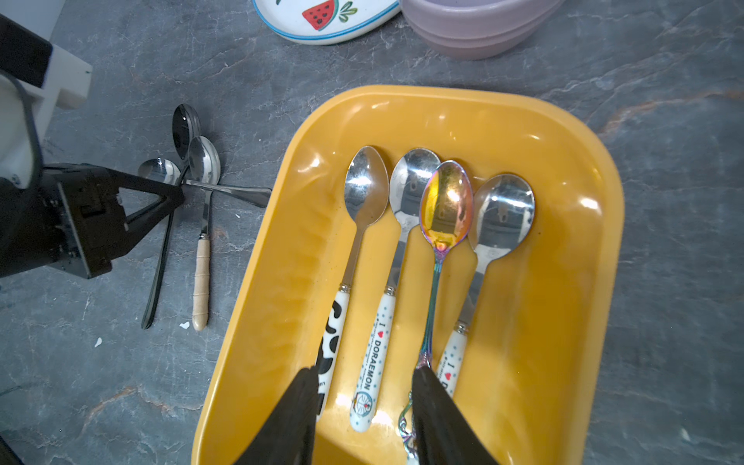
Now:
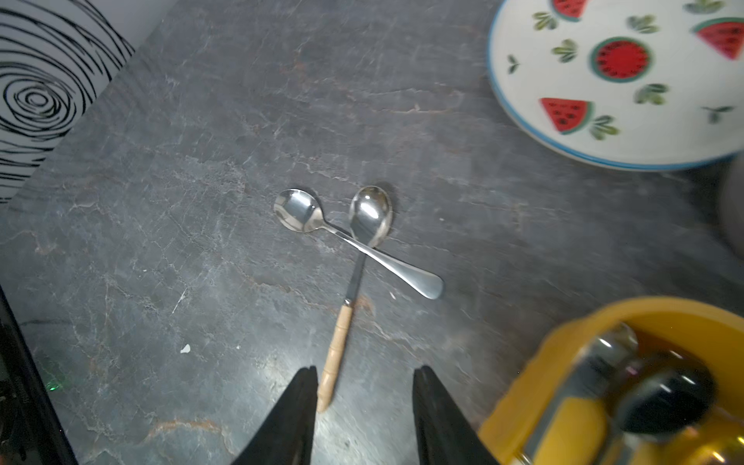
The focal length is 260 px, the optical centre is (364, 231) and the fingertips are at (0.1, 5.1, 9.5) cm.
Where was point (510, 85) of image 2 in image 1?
[279, 13]
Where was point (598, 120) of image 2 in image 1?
[343, 8]
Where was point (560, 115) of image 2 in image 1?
[317, 18]
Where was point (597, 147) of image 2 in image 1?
[344, 27]
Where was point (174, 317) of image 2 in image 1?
[84, 323]
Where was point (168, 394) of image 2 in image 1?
[92, 384]
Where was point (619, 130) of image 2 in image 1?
[356, 8]
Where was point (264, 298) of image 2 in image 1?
[147, 269]
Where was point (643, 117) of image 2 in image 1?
out of view
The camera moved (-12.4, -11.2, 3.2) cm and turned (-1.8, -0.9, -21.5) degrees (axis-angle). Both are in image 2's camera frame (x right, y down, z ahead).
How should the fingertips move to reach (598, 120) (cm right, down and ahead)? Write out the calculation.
Same point in image 1: (343, 8)
Lens distortion: small
With the camera's turn undone = (343, 8) rotated by (1.8, 0.9, 21.5) degrees = (434, 2)
Shift in x = 434 - 598 = -164 px
Pixels from centre = 434 - 364 = 70 px
Depth = (focal length × move right - pixels from centre × move ahead) / shift = (260 × (-12.4) - 70 × 3.2) / (-164) = (-3224 - 224) / (-164) = -3448 / (-164) = 21.0 cm
Right of the camera ≈ 18.9 cm
Down from the camera ≈ -8.4 cm
Offset = (right, down, depth) - fingertips = (18.9, -8.4, 21.0) - (0.1, 5.1, 9.5) = (18.8, -13.5, 11.5) cm
If I closed now, would that point be between the fingertips? no
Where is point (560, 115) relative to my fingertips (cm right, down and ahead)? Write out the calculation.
Same point in image 1: (317, 18)
Lens distortion: small
With the camera's turn undone = (317, 18) rotated by (1.8, 0.9, 21.5) degrees = (405, 2)
Shift in x = 405 - 560 = -155 px
Pixels from centre = 405 - 364 = 41 px
Depth = (focal length × move right - pixels from centre × move ahead) / shift = (260 × (-12.4) - 41 × 3.2) / (-155) = (-3224 - 131.2) / (-155) = -3355.2 / (-155) = 21.6 cm
Right of the camera ≈ 16.3 cm
Down from the camera ≈ -9.0 cm
Offset = (right, down, depth) - fingertips = (16.3, -9.0, 21.6) - (0.1, 5.1, 9.5) = (16.2, -14.1, 12.1) cm
If I closed now, would that point be between the fingertips? no
